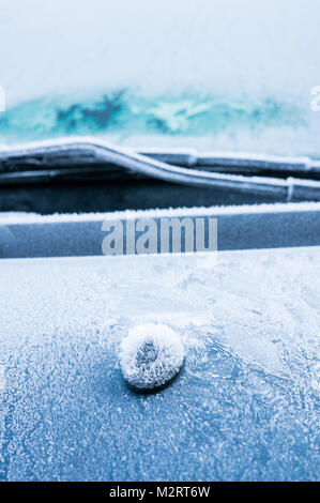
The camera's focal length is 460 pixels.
What's the frozen washer nozzle's width?

2.8 cm

